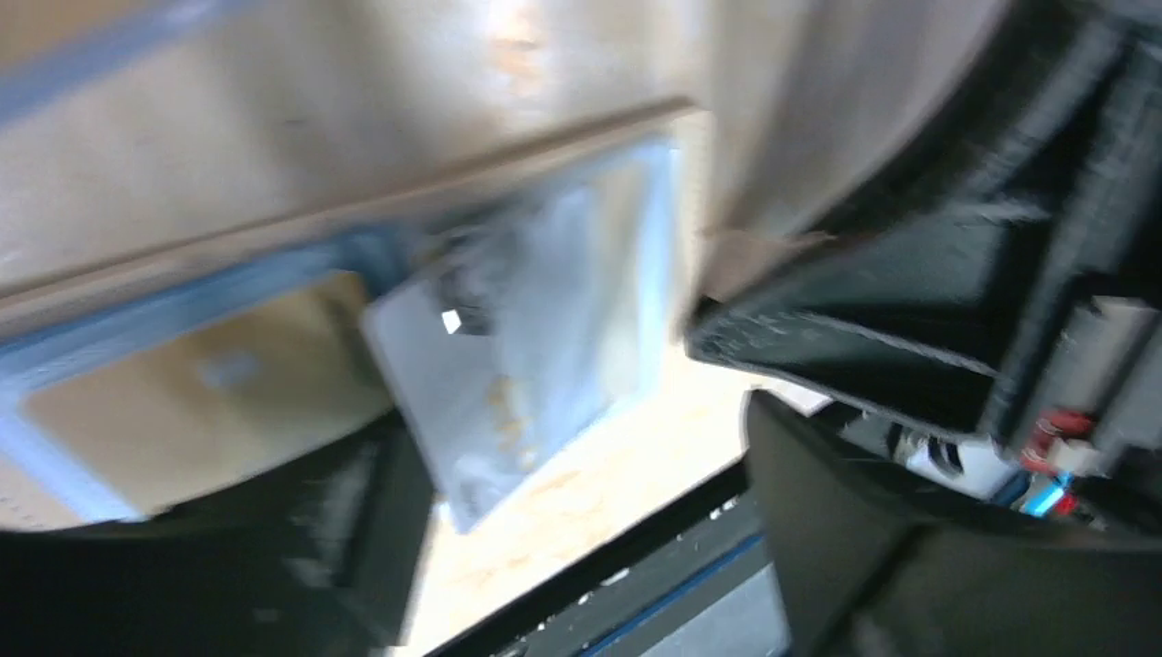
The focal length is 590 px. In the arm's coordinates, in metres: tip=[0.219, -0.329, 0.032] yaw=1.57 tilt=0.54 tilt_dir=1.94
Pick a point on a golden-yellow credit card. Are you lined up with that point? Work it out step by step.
Golden-yellow credit card: at (178, 411)
Where the gripper would land: (560, 365)
Error right in the picture ≈ -0.084 m
Error up in the picture ≈ 0.019 m, ignoring height (the point only appears below the landing spot because of the viewpoint)
Picture right, in the arm's axes = (cos(yaw), sin(yaw)) = (cos(1.57), sin(1.57)) = (0.001, 1.000)
Picture up, in the arm's axes = (-sin(yaw), cos(yaw)) = (-1.000, 0.001)
Move = error right × picture right + error up × picture up = -0.084 × (0.001, 1.000) + 0.019 × (-1.000, 0.001) = (-0.019, -0.084) m
Target = tip + move = (0.219, -0.329) + (-0.019, -0.084) = (0.200, -0.413) m
Distance to move = √((-0.019)² + (-0.084)²) = 0.086 m
Lined up (within 0.02 m)? 0.086 ≥ 0.02, so no
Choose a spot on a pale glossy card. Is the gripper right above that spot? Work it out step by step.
Pale glossy card: at (548, 329)
Where the gripper would land: (560, 365)
Error right in the picture ≈ -0.002 m
Error up in the picture ≈ 0.013 m
Picture right, in the arm's axes = (cos(yaw), sin(yaw)) = (cos(1.57), sin(1.57)) = (0.001, 1.000)
Picture up, in the arm's axes = (-sin(yaw), cos(yaw)) = (-1.000, 0.001)
Move = error right × picture right + error up × picture up = -0.002 × (0.001, 1.000) + 0.013 × (-1.000, 0.001) = (-0.013, -0.002) m
Target = tip + move = (0.219, -0.329) + (-0.013, -0.002) = (0.206, -0.331) m
Distance to move = √((-0.013)² + (-0.002)²) = 0.013 m
Lined up (within 0.02 m)? 0.013 < 0.02, so yes
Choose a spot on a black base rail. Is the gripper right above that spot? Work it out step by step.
Black base rail: at (617, 548)
Where the gripper would land: (560, 365)
Error right in the picture ≈ 0.034 m
Error up in the picture ≈ -0.145 m
Picture right, in the arm's axes = (cos(yaw), sin(yaw)) = (cos(1.57), sin(1.57)) = (0.001, 1.000)
Picture up, in the arm's axes = (-sin(yaw), cos(yaw)) = (-1.000, 0.001)
Move = error right × picture right + error up × picture up = 0.034 × (0.001, 1.000) + (-0.145) × (-1.000, 0.001) = (0.145, 0.034) m
Target = tip + move = (0.219, -0.329) + (0.145, 0.034) = (0.364, -0.295) m
Distance to move = √(0.145² + 0.034²) = 0.149 m
Lined up (within 0.02 m)? 0.149 ≥ 0.02, so no
